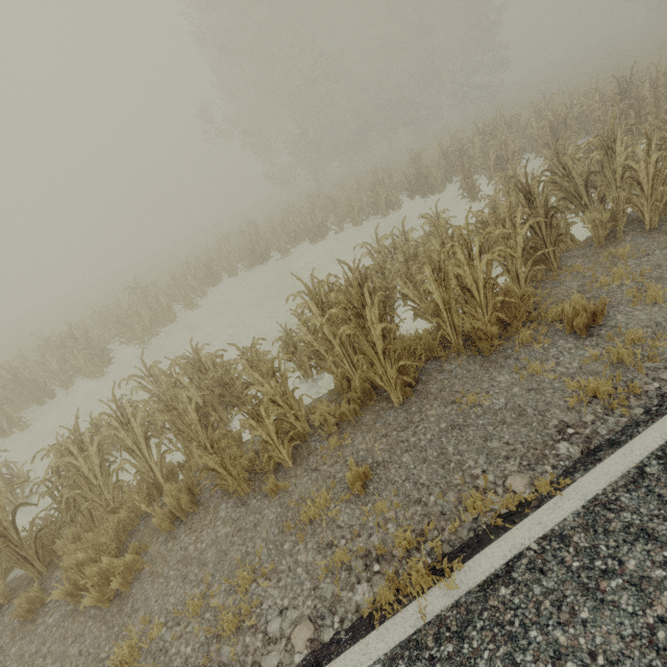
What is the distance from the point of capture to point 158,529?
14.7 feet

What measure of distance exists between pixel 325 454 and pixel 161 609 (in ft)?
7.70

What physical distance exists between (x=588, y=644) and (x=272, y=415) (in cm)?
320

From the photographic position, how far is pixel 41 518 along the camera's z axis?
5414 mm

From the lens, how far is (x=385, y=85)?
32.2 m

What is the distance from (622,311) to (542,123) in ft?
36.6

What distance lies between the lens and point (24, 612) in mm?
4055

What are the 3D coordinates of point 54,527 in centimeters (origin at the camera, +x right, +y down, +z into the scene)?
(-428, 299, 512)

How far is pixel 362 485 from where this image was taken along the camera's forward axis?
371 centimetres

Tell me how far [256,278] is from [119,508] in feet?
43.2

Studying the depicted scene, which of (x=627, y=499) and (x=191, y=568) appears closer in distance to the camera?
(x=627, y=499)

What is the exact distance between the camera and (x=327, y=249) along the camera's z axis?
53.1 ft

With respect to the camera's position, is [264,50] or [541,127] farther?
[264,50]

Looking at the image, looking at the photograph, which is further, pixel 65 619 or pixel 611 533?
pixel 65 619

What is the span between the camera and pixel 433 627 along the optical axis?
2.43 meters

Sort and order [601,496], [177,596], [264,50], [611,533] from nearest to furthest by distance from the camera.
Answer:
[611,533] → [601,496] → [177,596] → [264,50]

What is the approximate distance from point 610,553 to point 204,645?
11.5 ft

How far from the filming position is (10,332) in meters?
34.1

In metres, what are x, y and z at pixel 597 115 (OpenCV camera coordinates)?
(9.35, -7.72, 11.80)

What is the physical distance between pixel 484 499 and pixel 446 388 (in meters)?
1.65

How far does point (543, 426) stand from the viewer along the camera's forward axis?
3568mm

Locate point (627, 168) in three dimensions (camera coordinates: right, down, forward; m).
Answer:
(5.09, -2.86, 5.77)

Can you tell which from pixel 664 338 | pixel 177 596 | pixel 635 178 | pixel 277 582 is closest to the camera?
pixel 277 582
